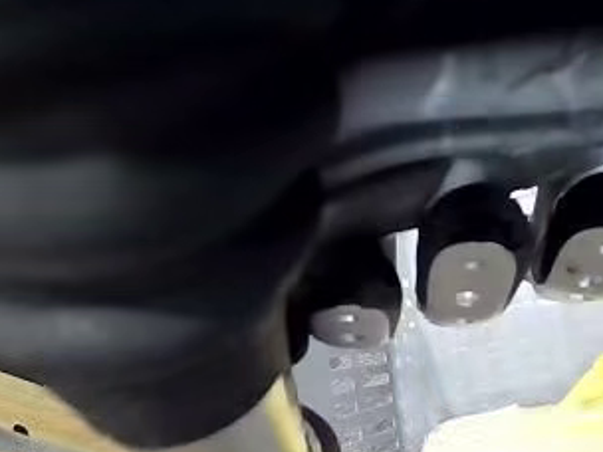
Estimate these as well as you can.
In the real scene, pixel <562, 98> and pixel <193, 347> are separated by 2.0 inches, point to point.
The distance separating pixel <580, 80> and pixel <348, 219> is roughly 1.5 inches.
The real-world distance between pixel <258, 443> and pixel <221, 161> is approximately 1.9 inches.
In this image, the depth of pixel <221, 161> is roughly 2.2 inches.
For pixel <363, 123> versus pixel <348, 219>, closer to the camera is pixel <363, 123>.
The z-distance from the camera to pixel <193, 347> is 2.6 inches.
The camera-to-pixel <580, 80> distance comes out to 2.7 inches.
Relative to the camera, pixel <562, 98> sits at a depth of 2.8 inches.
